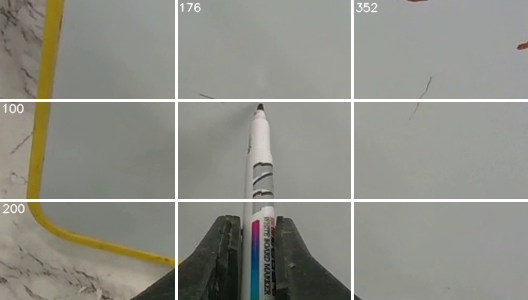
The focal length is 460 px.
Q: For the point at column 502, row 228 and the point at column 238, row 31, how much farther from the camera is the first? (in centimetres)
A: It's 5.9 cm farther away.
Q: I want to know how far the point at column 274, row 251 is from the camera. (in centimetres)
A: Looks like 12.3 cm.
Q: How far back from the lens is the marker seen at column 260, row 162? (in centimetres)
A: The marker seen at column 260, row 162 sits about 16.2 cm away.
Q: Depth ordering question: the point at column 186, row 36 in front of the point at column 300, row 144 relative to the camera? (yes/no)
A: Yes
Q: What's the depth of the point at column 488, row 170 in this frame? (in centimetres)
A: Close to 22.4 cm.
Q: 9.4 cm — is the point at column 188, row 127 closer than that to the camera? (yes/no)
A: No
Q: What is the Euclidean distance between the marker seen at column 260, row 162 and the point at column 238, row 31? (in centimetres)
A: Estimated: 5.7 cm.
